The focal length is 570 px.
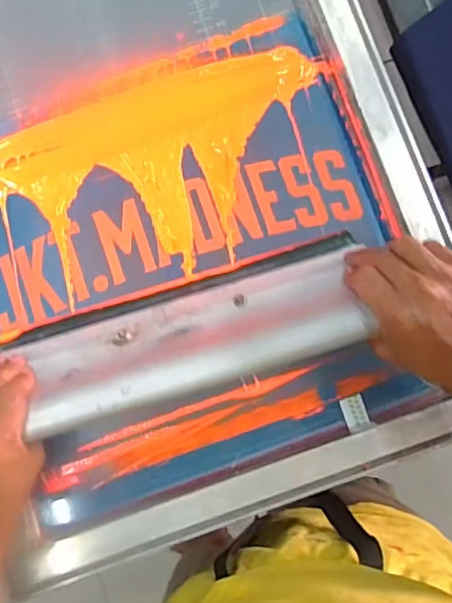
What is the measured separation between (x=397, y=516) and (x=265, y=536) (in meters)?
0.134

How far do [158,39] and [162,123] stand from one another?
0.084m

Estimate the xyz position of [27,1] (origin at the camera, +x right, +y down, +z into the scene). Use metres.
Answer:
(-0.198, -0.298, 0.527)

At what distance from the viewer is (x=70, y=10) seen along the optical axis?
52.8cm

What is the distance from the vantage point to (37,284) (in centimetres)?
51.8

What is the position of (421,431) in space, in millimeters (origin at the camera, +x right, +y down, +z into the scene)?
(164, 108, 528)

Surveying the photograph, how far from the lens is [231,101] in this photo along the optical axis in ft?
1.776

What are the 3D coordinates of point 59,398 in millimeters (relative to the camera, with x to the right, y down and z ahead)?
(-128, 71, 431)

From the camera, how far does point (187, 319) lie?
1.570ft

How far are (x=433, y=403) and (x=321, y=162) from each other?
23.6 centimetres

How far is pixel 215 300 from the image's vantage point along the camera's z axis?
19.37 inches

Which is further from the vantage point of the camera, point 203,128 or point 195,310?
point 203,128

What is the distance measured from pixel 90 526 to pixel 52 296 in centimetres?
20.3

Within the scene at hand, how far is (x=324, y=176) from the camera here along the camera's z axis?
0.549 m

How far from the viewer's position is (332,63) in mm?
546

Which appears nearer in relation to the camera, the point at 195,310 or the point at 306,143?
the point at 195,310

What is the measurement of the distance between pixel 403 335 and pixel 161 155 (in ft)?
0.878

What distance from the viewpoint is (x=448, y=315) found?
1.396ft

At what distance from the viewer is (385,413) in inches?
21.34

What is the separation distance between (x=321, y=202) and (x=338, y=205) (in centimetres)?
1.6
